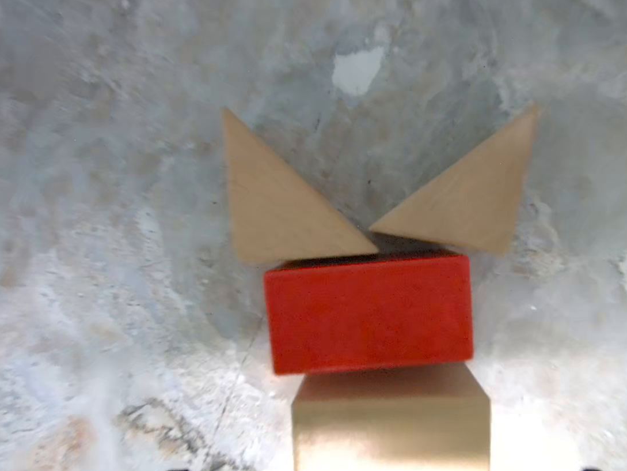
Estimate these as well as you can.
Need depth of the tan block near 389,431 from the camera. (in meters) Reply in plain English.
The range from the camera to the tan block near 389,431 is 0.110 m.

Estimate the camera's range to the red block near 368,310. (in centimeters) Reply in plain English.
In this image, the depth of the red block near 368,310 is roughly 11.0 cm.

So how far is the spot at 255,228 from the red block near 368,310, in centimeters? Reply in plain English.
Measured point to point, the spot at 255,228 and the red block near 368,310 are 3.9 cm apart.

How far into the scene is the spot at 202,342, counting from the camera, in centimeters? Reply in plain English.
The spot at 202,342 appears at a camera distance of 14.6 cm.

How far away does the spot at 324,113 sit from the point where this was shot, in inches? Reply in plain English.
The spot at 324,113 sits 5.4 in from the camera.

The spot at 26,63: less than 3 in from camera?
no

